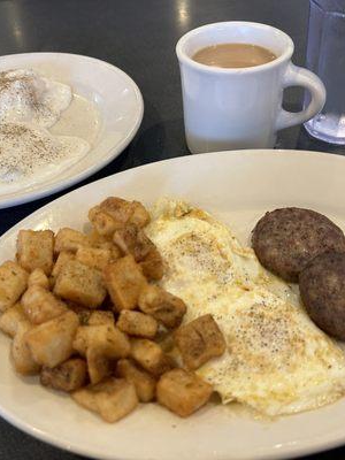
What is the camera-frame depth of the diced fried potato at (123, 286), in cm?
31.7
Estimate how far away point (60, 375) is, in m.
0.282
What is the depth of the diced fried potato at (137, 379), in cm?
28.2
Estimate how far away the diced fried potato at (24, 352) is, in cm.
28.9
